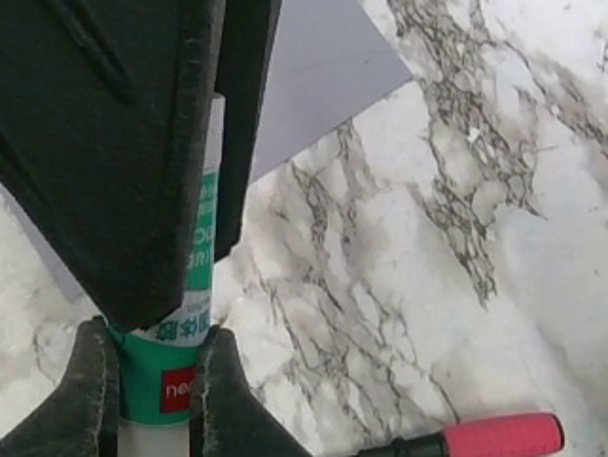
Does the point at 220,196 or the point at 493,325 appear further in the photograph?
the point at 493,325

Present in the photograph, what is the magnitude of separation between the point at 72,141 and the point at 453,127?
33.5 cm

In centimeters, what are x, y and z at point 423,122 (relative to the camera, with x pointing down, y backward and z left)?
(-5.7, -41.5, -6.3)

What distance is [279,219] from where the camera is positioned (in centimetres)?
39.5

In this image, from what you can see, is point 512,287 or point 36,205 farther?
point 512,287

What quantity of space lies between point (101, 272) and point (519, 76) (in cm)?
36.0

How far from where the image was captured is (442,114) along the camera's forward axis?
41.7cm

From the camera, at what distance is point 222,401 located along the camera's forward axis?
0.334ft

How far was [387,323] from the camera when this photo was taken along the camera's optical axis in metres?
0.391

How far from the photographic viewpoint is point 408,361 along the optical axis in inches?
15.30

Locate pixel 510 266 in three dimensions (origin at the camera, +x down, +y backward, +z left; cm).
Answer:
(2.0, -40.5, -10.6)

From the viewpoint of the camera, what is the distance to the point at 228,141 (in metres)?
0.142

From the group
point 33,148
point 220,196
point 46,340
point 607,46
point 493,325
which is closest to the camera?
point 33,148

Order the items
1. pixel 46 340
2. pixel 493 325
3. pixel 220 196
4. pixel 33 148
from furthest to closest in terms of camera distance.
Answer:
pixel 493 325 > pixel 46 340 > pixel 220 196 > pixel 33 148

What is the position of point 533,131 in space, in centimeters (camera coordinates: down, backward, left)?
(-5.2, -42.1, -12.2)

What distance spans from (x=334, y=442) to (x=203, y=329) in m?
0.262

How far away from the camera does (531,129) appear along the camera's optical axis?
42.1 cm

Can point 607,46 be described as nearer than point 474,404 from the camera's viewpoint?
No

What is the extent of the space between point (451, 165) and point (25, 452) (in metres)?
0.353

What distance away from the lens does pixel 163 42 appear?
0.323ft

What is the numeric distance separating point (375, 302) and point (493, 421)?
80 millimetres

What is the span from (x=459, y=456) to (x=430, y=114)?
178 millimetres

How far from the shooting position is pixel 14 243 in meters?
0.375
